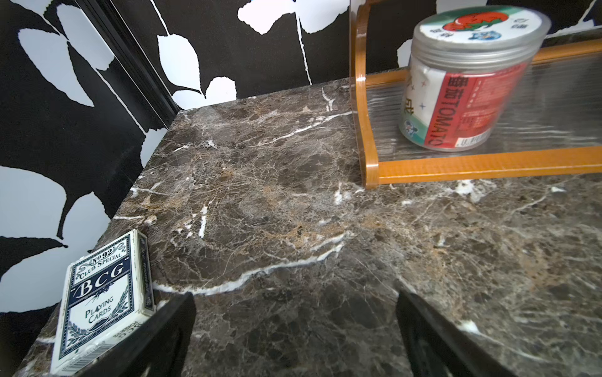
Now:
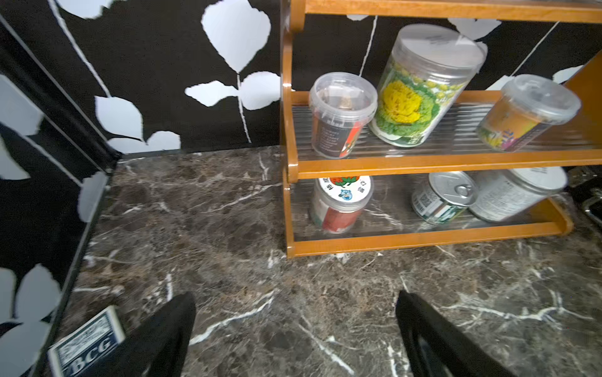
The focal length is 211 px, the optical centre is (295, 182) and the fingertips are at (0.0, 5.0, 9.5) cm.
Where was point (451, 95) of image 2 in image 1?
out of view
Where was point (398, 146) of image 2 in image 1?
out of view
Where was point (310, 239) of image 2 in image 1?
[406, 159]
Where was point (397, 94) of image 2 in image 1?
out of view
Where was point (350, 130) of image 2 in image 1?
out of view
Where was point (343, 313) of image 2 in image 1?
[491, 283]
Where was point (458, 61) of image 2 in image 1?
out of view
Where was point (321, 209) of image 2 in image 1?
[427, 92]
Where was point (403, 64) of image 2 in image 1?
out of view
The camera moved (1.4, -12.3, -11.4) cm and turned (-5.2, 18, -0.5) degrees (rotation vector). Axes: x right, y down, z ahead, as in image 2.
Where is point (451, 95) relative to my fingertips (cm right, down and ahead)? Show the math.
Match in image 1: out of view, so can't triangulate
Estimated depth ≈ 21.6 cm
Right of the camera ≈ 16.0 cm
Down from the camera ≈ -8.3 cm
Offset = (right, down, depth) − fingertips = (16.0, -8.3, 21.6) − (0.0, 5.0, 9.5) = (16.0, -13.3, 12.1) cm
Would closing now pinch that exact spot? no
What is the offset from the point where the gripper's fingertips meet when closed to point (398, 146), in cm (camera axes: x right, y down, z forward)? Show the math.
Match in image 1: out of view, so can't triangulate
Estimated depth ≈ 26.9 cm
Right of the camera ≈ 13.1 cm
Down from the camera ≈ -4.3 cm
Offset = (right, down, depth) − fingertips = (13.1, -4.3, 26.9) − (0.0, 5.0, 9.5) = (13.1, -9.3, 17.4) cm
Would closing now pinch that exact spot? no
